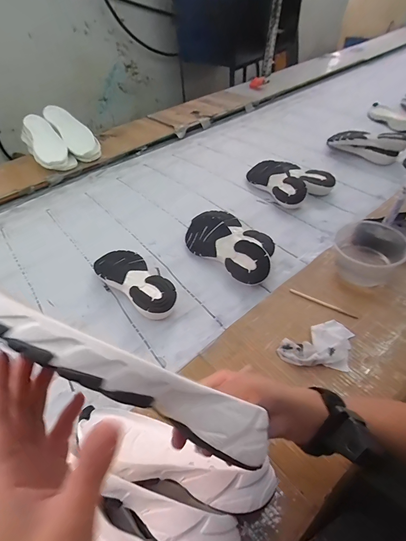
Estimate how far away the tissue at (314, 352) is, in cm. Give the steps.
Edge pixels: (281, 341), (350, 350)
Physical size ≈ 11.7 cm
Size in the image = √((350 - 281)² + (350 - 341)²) = 70 px
Focal length ≈ 300 px
Distance from the camera = focal length × physical size / size in the image = 300 × 11.7 / 70 = 50.1 cm
